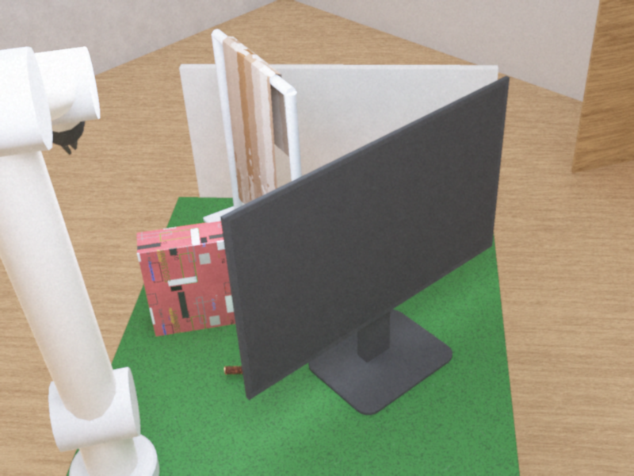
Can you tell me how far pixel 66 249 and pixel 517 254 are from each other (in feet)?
7.268

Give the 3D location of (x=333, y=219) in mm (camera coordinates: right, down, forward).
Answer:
(24, -27, 1216)

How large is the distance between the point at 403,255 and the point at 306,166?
2.464ft

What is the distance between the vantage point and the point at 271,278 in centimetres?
118.6

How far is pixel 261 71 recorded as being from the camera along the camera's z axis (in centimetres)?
145.4

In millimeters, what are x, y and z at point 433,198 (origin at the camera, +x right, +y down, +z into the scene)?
(190, -64, 1360)

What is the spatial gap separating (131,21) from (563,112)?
2.169m

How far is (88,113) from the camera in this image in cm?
116.5

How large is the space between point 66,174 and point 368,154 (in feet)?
8.377

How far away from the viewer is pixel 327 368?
4.814 feet

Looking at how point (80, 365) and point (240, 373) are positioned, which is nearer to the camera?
point (80, 365)

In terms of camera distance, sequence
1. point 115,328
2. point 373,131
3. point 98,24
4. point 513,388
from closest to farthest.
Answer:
point 373,131, point 513,388, point 115,328, point 98,24

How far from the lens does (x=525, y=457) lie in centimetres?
225.5

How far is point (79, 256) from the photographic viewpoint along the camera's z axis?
3042 millimetres

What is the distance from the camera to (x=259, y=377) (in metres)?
1.273

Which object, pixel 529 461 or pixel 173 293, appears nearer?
pixel 173 293

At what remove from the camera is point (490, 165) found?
142.5 centimetres

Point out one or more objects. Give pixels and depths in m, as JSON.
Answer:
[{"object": "box", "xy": [185, 278], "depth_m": 1.495}]
